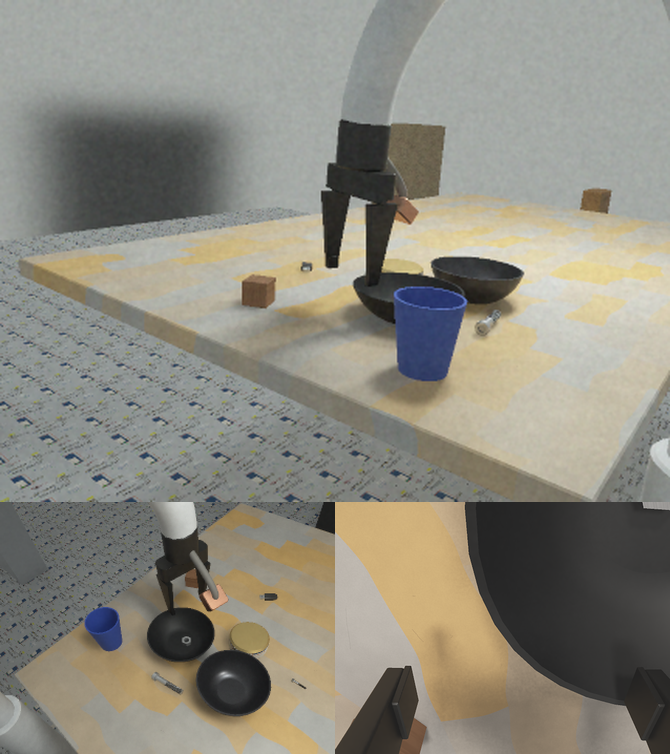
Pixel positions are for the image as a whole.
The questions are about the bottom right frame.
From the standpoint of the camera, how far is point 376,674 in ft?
0.58

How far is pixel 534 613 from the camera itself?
0.381ft

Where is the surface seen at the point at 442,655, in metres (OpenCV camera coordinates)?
(-0.034, 0.016, 0.166)

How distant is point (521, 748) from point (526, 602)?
0.14 m

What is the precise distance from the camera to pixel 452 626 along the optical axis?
155mm

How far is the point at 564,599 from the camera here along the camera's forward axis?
0.413 feet

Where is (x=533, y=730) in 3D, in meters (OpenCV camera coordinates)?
(0.021, 0.070, 0.204)

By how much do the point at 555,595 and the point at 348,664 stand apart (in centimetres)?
12.7

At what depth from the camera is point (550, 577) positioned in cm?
12.1

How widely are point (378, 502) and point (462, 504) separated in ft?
0.11

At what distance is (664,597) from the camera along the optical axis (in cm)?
13.5

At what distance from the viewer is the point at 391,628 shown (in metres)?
0.16

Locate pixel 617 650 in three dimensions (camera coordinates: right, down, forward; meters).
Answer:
(0.051, 0.010, 0.132)

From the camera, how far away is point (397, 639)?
0.526 feet

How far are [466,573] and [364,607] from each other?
0.06 metres

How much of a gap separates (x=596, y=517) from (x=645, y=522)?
0.065 ft

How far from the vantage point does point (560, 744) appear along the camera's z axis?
21.3 centimetres
